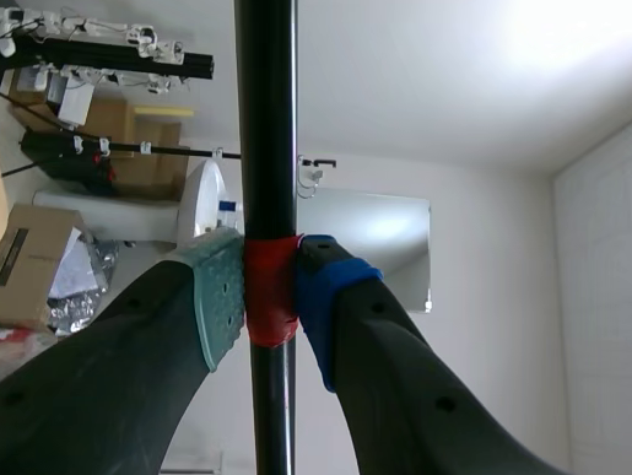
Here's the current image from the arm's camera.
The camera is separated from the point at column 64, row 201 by 2.08 m.
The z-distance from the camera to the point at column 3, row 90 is 1.75 m.
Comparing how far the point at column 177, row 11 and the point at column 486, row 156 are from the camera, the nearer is the point at column 177, row 11.
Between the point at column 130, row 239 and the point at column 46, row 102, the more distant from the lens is the point at column 130, row 239.
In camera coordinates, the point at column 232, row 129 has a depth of 2.41 m.
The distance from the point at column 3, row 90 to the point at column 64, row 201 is 0.51 m.
